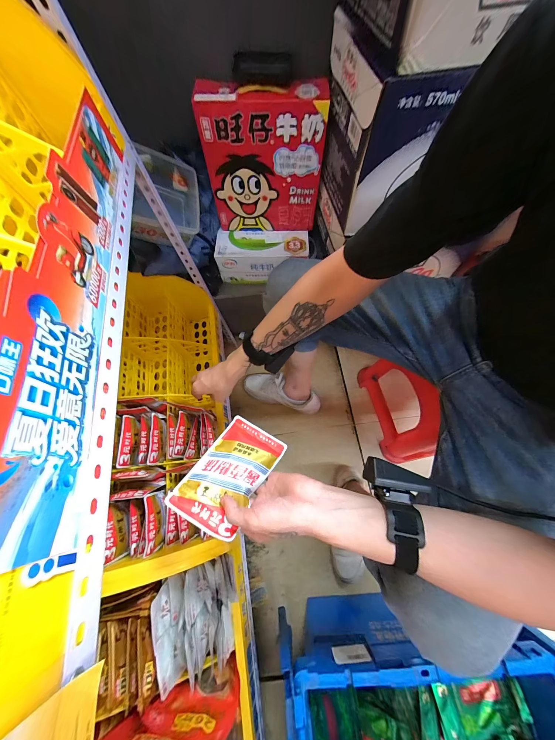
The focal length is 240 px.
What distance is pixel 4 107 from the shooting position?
0.313 metres

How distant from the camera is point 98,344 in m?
0.235

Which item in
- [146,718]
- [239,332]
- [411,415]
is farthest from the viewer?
[239,332]

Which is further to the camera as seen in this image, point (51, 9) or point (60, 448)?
point (51, 9)

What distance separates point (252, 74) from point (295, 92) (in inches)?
4.77

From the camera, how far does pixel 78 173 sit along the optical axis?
10.23 inches

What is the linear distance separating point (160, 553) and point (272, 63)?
0.938 meters

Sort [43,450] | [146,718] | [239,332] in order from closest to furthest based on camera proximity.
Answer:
[43,450] < [146,718] < [239,332]

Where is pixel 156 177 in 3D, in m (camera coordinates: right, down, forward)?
(-0.308, -0.490, 0.623)

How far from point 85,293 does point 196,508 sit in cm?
26.7

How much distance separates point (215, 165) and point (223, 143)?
0.160ft

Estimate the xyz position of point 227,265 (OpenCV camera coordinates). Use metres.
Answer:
(-0.148, -0.310, 0.722)

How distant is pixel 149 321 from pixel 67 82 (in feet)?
1.643

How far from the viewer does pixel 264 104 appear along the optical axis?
18.81 inches

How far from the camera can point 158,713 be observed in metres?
0.357

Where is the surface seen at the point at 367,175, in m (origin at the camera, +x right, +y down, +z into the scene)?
(0.157, -0.340, 0.426)

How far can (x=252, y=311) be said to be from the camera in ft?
3.194

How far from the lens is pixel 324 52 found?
515 millimetres

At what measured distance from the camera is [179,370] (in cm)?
68.9

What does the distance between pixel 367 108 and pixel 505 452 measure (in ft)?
1.762

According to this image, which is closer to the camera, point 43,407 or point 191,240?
point 43,407

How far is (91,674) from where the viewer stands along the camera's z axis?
15.5 centimetres

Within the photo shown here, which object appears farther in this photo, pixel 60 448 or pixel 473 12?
pixel 473 12
